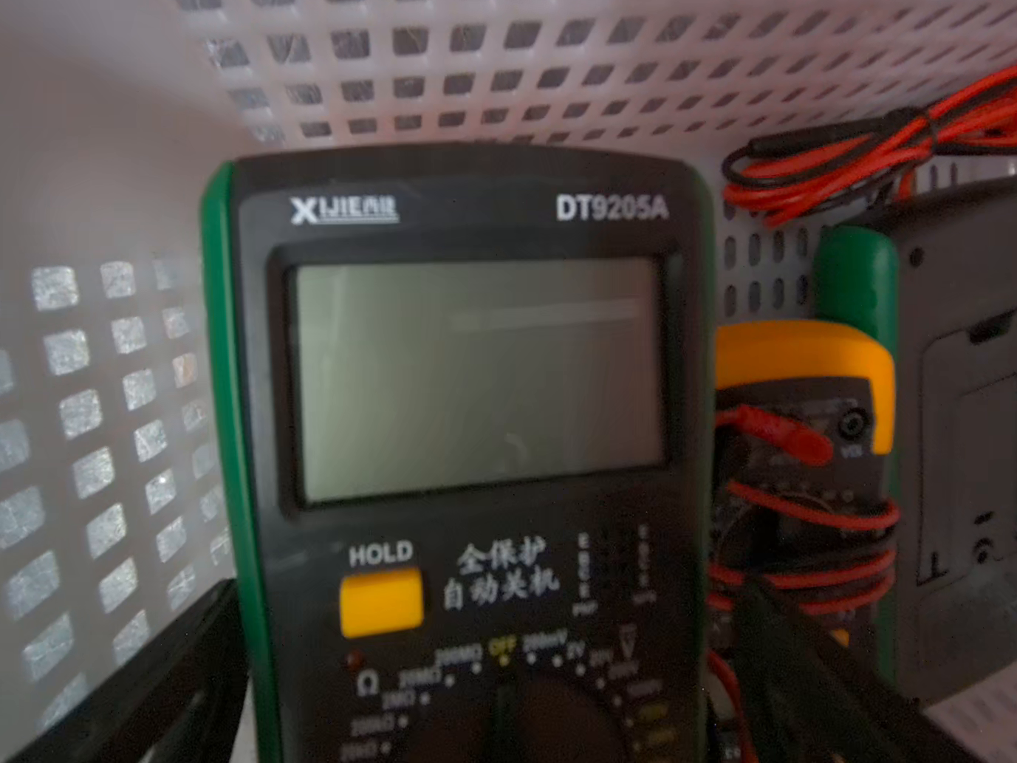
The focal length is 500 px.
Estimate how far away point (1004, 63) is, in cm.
13.1
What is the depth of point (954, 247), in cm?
13.9
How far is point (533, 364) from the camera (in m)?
0.081
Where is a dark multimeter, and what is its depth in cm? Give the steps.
Location: (459, 299)
Edge pixels: (223, 462), (709, 460)
Apparent size = √((709 − 223)² + (462 − 460)²) = 486 px
Actual size ≈ 8.0 cm
Distance from the camera = focal length × actual size / apparent size = 500 × 8.0 / 486 = 8.2 cm
